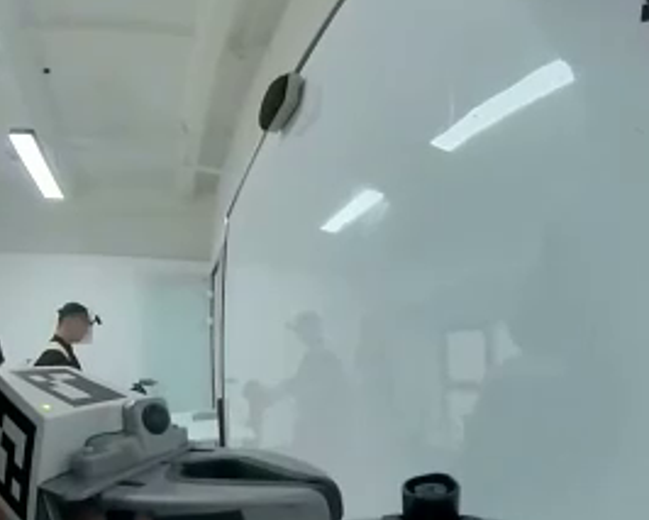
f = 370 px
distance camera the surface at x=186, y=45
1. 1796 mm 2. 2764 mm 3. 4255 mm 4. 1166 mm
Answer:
2.
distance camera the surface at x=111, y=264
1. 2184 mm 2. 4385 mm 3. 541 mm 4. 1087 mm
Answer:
2.
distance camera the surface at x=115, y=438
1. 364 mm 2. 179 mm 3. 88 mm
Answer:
2.
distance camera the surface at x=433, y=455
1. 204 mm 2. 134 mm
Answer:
1.
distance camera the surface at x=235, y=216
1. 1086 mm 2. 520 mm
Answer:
1.
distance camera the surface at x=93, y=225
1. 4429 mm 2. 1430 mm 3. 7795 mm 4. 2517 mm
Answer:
1.
